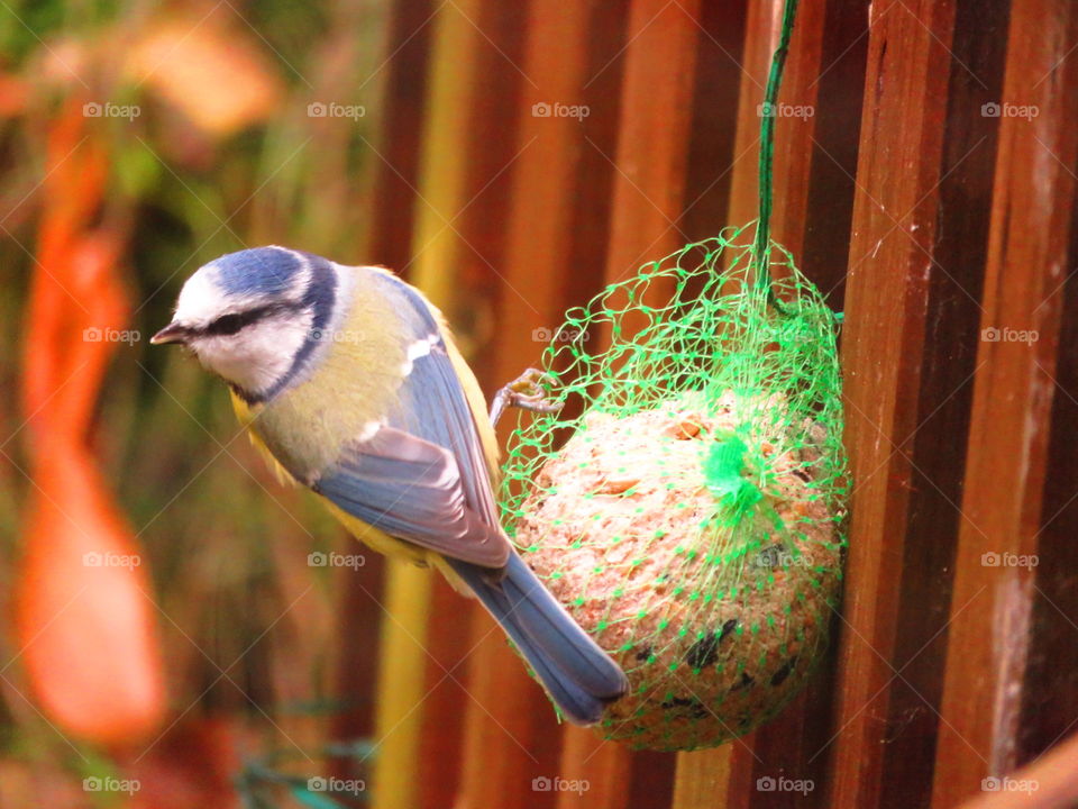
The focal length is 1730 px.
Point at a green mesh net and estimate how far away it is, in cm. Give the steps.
Position in the image: (690, 485)
Opposite edges: (685, 746), (699, 243)
Apparent span = sqrt((699 - 685)^2 + (746 - 243)^2) = 503 px
Real span ≈ 9.6 cm
Distance = focal length * real span / apparent span = 1730 * 9.6 / 503 = 33.0 cm
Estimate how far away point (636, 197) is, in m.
0.43
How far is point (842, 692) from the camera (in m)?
0.34
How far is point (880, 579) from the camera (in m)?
0.32
